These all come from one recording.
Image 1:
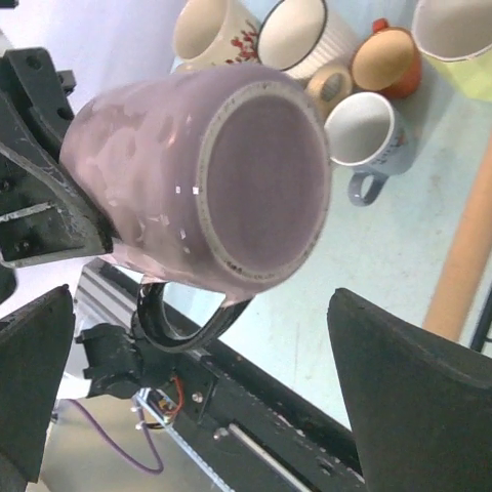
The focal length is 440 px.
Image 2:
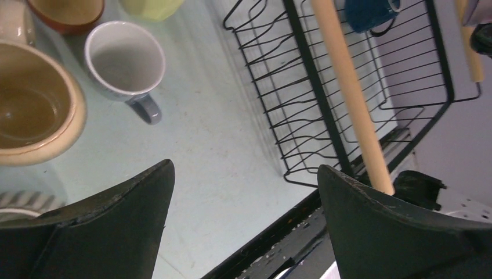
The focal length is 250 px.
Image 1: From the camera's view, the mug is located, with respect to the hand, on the right.
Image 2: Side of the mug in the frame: left.
